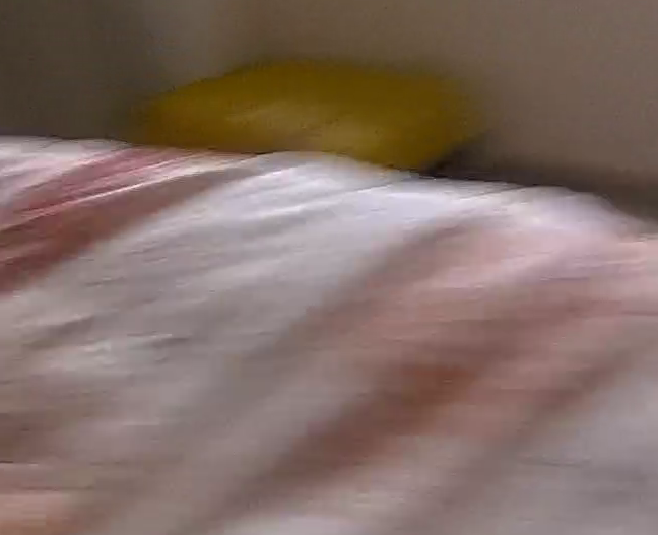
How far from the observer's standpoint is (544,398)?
22.9 centimetres

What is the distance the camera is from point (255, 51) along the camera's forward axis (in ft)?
5.922

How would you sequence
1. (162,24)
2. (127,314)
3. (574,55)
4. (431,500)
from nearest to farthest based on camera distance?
(431,500) → (127,314) → (574,55) → (162,24)

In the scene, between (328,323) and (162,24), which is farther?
(162,24)

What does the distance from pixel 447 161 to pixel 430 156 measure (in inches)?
5.02

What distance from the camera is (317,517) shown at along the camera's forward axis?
0.215 metres

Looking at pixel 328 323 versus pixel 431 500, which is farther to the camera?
pixel 328 323

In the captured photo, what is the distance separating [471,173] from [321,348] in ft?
4.871

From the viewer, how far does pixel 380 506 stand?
0.214 metres

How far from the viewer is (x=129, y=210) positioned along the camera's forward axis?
1.155 ft

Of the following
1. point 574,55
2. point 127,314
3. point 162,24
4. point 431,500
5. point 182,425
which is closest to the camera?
point 431,500

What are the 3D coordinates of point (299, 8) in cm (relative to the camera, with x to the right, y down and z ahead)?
(-5.7, -58.9, 166.3)

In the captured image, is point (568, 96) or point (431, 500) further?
point (568, 96)

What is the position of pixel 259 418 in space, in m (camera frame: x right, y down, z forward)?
(-0.023, 0.050, 0.247)

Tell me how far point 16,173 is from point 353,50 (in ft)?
4.444

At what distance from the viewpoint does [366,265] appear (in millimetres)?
288

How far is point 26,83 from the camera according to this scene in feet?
6.878

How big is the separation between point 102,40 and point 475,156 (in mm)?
1005

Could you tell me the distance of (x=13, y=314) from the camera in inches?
12.28

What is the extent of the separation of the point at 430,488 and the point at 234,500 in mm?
60

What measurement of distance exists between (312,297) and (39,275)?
13.3 cm

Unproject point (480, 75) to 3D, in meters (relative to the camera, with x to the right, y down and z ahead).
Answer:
(0.317, -0.404, 1.538)

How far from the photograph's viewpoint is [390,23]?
157.0cm
